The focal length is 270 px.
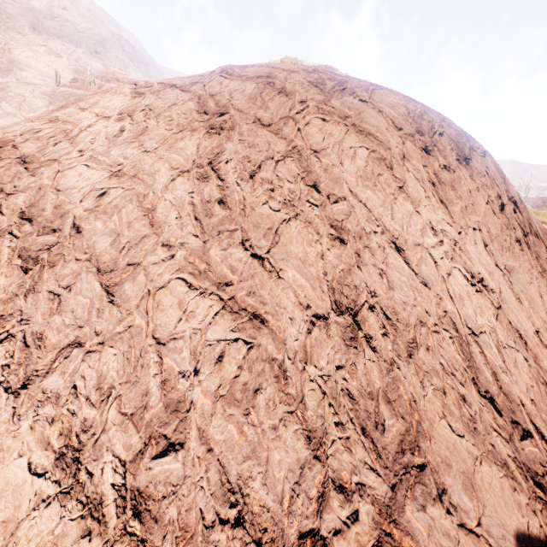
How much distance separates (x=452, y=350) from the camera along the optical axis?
3723 mm

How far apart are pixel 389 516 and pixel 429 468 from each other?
0.69 metres

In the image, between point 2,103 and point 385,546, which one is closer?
point 385,546

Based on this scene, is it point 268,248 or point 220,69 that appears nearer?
point 268,248

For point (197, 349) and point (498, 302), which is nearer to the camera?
point (197, 349)

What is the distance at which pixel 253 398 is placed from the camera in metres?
2.93

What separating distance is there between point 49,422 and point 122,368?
2.35 ft

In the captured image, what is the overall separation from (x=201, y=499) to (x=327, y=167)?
4948 millimetres

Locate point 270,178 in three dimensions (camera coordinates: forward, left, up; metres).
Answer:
(4.79, 0.05, 1.67)

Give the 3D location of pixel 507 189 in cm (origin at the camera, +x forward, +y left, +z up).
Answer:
(562, -481, 173)

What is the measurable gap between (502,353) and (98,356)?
530cm

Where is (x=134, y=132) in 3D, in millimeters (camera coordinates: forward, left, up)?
(5809, 2950, 2986)

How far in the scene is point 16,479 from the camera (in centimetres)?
230

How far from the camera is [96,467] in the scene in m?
2.42

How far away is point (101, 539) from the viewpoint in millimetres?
2164

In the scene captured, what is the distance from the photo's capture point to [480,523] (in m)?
2.73

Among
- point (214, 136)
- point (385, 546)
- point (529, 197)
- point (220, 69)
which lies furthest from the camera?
point (529, 197)

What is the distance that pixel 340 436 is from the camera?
113 inches

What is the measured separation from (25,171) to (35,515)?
17.1 ft

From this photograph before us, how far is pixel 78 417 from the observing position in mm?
2617

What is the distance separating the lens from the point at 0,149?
17.5ft

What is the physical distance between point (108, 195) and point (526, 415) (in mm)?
6897

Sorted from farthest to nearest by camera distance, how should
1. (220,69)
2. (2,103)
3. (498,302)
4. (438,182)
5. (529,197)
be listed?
1. (529,197)
2. (2,103)
3. (220,69)
4. (438,182)
5. (498,302)
